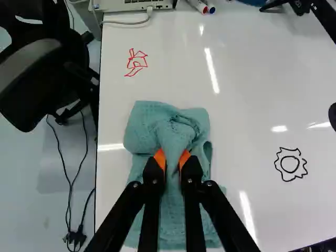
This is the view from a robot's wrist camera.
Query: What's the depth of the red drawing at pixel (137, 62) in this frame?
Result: Approximately 11 inches.
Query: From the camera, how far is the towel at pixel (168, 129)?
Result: Approximately 7 inches.
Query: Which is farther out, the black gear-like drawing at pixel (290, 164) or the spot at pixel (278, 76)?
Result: The spot at pixel (278, 76).
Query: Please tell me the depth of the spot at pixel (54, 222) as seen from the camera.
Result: Approximately 34 inches.
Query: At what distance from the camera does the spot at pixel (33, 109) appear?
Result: Approximately 20 inches.
